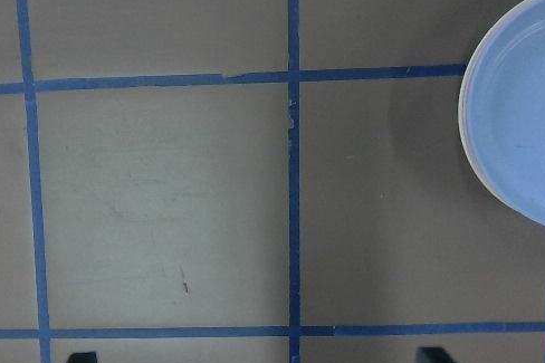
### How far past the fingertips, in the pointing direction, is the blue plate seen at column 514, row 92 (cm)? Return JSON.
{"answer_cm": 30.4}

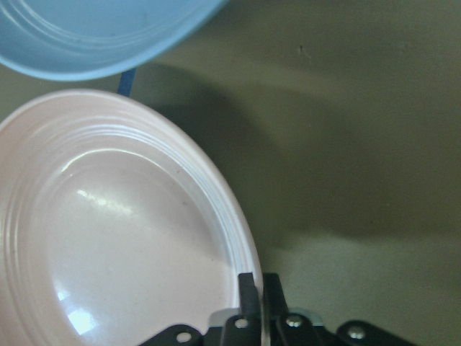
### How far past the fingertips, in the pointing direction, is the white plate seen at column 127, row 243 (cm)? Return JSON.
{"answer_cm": 3.9}

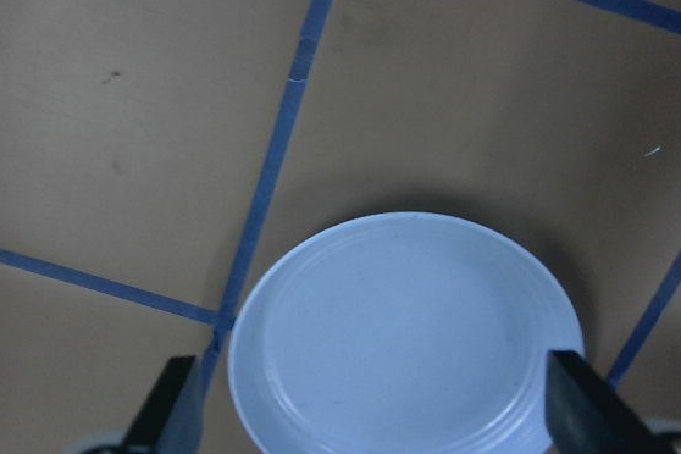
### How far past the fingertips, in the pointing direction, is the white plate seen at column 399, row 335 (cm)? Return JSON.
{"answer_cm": 17.3}

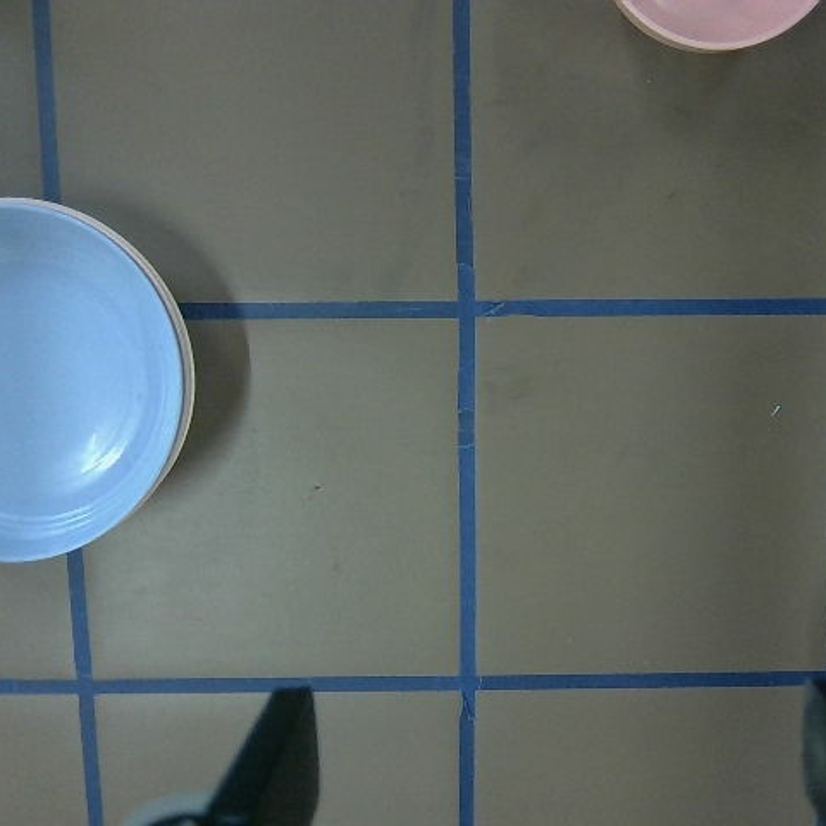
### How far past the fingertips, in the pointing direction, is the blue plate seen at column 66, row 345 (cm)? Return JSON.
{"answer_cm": 32.8}

